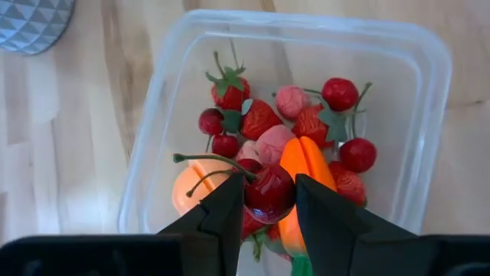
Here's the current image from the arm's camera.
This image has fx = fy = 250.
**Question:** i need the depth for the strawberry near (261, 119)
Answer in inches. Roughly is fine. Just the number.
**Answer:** 7

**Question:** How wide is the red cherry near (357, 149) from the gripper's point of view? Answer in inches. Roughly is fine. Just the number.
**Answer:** 1

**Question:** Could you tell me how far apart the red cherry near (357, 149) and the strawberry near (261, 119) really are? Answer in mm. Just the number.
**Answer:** 67

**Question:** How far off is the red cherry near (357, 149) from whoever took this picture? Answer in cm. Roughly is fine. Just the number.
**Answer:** 16

